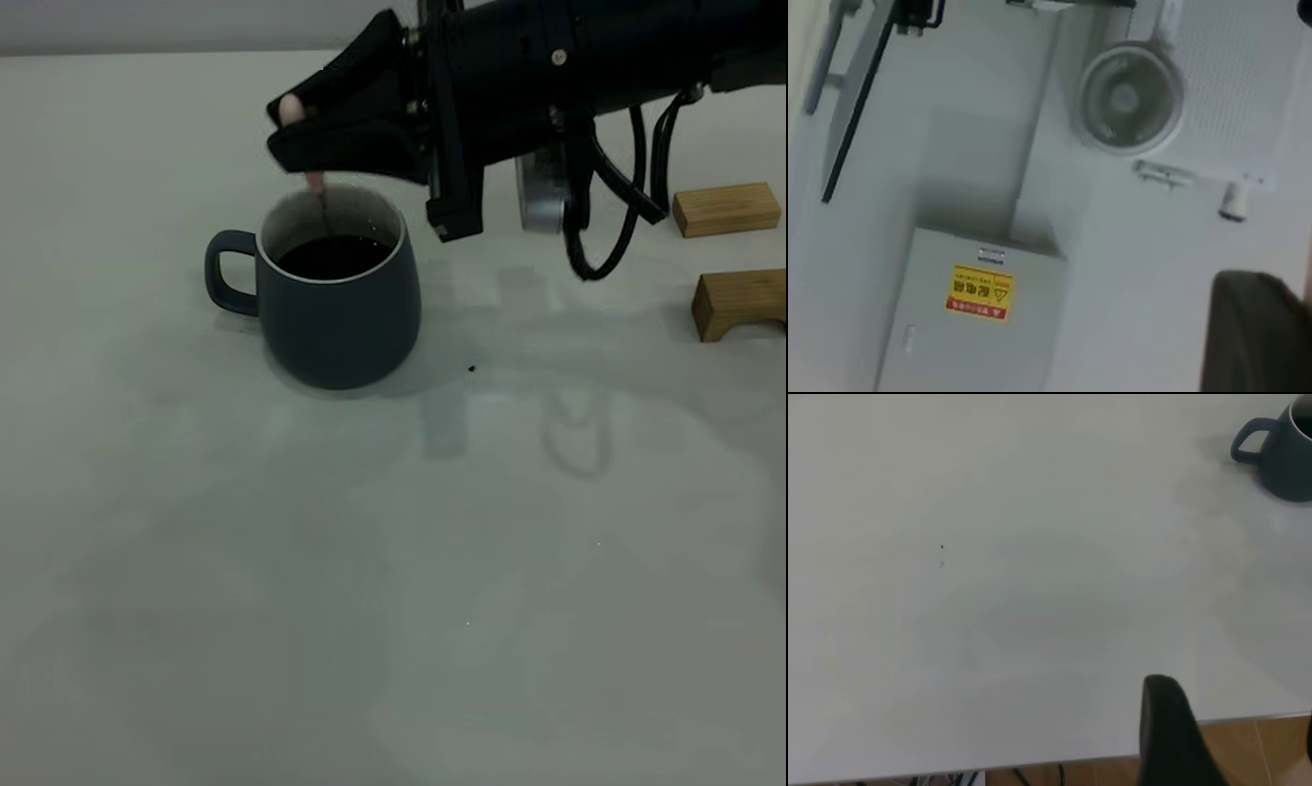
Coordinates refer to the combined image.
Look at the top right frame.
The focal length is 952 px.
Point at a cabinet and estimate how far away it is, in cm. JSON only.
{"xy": [964, 339], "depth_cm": 336.0}
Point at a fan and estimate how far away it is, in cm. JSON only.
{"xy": [1129, 98], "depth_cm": 291.3}
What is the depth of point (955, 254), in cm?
333.3
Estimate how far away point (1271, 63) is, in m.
2.962
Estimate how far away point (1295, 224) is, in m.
3.250
